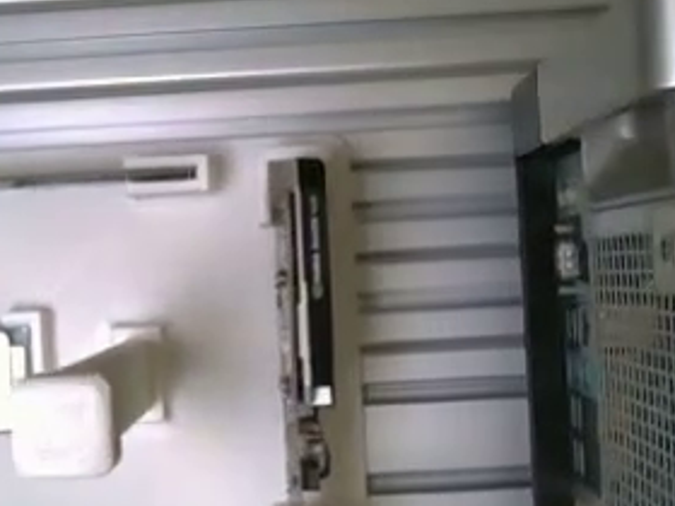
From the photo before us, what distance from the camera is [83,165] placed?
410 millimetres

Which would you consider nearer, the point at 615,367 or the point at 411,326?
the point at 615,367

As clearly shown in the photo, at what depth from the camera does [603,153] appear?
33.3 centimetres

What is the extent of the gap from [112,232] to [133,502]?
11.7 centimetres

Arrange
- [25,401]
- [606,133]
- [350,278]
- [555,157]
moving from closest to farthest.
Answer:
[25,401]
[606,133]
[555,157]
[350,278]

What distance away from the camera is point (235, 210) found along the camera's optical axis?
16.06 inches

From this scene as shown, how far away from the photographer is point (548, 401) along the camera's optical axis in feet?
1.315

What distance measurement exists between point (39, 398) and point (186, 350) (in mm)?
144

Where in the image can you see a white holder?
[75, 377]

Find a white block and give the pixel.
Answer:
[66, 427]

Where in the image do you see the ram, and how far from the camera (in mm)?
(312,292), 337 mm

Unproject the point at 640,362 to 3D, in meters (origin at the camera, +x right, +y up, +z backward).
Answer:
(0.097, -0.035, -0.314)

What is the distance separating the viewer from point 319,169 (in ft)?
1.131

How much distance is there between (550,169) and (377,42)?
9.4 cm

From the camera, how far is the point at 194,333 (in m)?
0.406

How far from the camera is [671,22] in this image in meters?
0.252

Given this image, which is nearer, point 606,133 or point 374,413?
point 606,133

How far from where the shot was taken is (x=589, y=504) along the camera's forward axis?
14.80 inches

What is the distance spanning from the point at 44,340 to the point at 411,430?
6.40 inches

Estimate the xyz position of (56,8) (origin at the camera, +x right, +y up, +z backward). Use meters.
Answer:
(-0.127, 0.110, -0.417)
